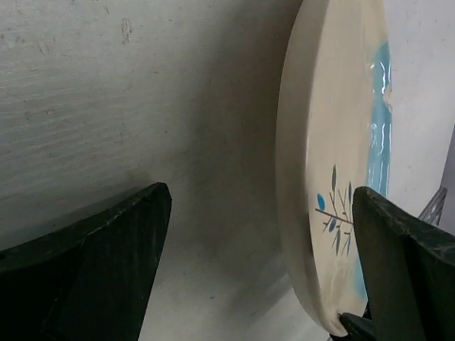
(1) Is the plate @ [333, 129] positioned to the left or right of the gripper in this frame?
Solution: right
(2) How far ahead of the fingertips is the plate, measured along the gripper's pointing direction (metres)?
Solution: 0.072 m
